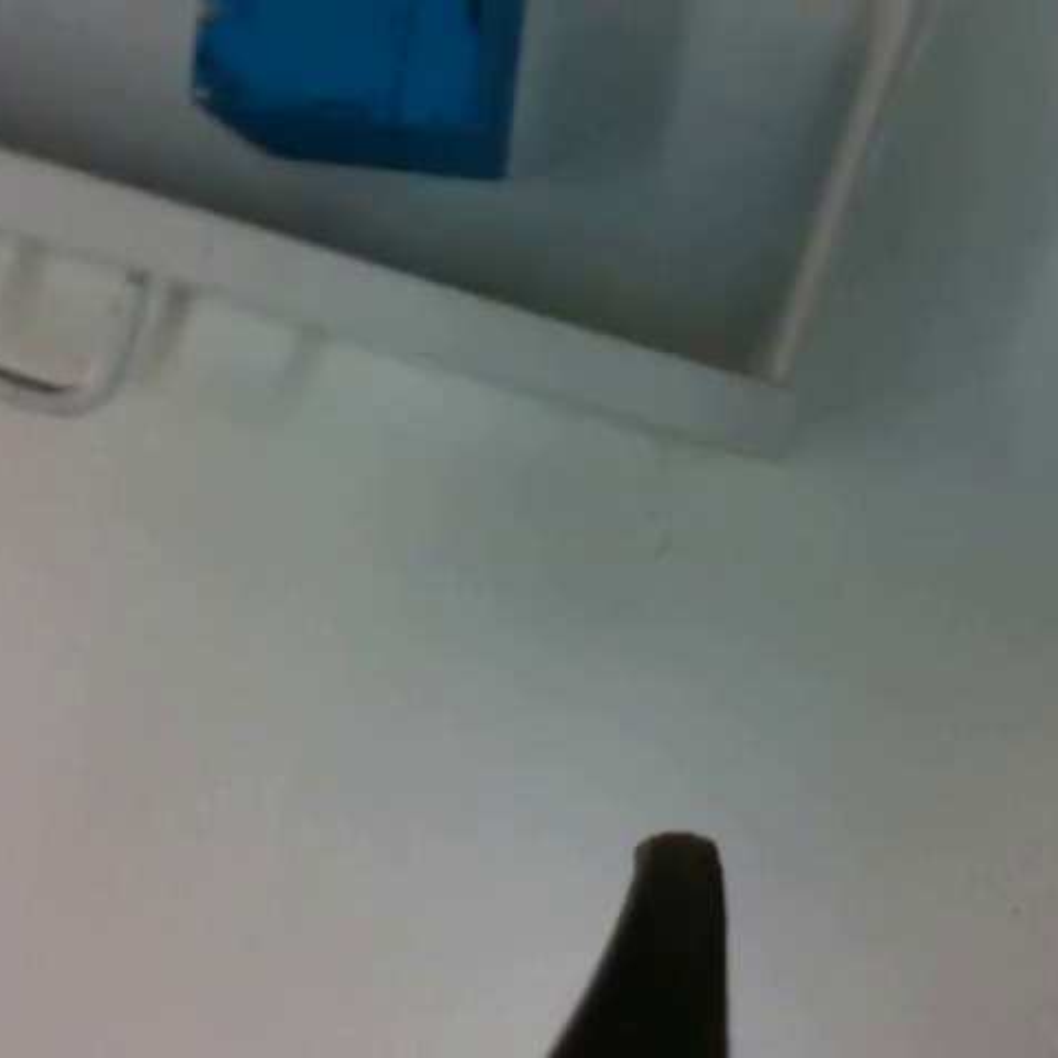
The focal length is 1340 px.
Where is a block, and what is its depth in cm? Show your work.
Position in the image: (355, 82)
Edge pixels: (192, 90), (514, 90)
Size in the image = 514 − 192 = 322 px
Physical size ≈ 6.2 cm
Depth = focal length × physical size / size in the image = 1340 × 6.2 / 322 = 25.8 cm
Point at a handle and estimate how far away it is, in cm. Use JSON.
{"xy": [69, 400], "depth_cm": 29.7}
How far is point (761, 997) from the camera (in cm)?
29.7
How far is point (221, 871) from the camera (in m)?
0.298
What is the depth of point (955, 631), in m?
0.296
